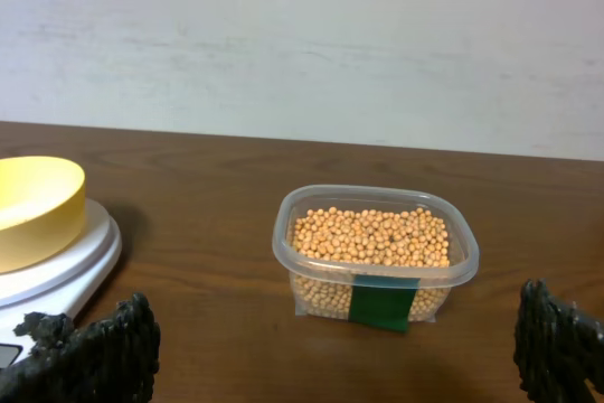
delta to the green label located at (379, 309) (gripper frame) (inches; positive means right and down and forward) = (1.6, 4.9, 5.9)
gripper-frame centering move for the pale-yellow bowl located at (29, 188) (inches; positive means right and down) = (-10.8, 2.2)
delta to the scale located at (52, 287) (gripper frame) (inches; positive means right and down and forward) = (-8.3, 4.1, 5.8)
